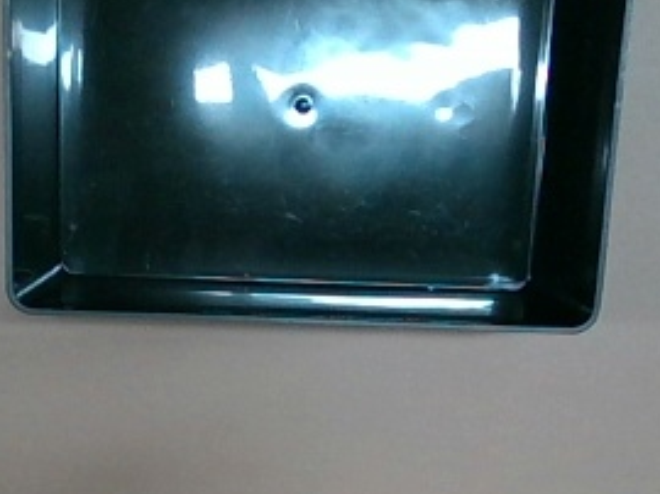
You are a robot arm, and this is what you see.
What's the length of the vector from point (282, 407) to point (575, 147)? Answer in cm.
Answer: 24.3 centimeters
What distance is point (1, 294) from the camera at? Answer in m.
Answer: 0.602 meters
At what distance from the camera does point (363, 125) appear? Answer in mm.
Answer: 611 millimeters
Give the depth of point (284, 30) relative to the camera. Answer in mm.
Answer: 603 millimeters
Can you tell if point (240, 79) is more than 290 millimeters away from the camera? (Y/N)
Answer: Y
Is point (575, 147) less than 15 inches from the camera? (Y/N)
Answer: N
